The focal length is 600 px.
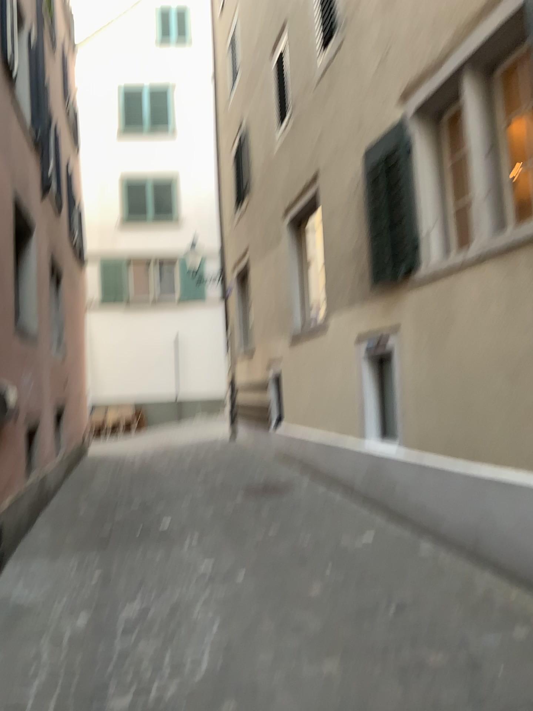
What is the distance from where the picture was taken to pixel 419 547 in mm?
4742

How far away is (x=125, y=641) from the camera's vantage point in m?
3.38

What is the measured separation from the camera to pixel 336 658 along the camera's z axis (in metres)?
3.05

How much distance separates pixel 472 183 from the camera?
4.59 m

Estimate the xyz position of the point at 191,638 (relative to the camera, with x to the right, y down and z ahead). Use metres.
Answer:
(-0.43, 1.61, 3.37)

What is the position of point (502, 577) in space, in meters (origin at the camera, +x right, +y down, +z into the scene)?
(1.59, 1.52, 4.03)

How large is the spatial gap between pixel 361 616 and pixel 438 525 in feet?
5.32

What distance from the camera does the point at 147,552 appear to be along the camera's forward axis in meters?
4.95

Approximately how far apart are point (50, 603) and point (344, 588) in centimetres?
196

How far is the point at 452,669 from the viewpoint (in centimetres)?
289

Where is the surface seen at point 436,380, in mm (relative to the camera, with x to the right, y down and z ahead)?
(1411, 227, 4996)

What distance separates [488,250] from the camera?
14.1ft

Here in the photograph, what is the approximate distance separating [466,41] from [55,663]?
15.8 ft

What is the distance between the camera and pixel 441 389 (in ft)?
16.1

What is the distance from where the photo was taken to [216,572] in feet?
14.5
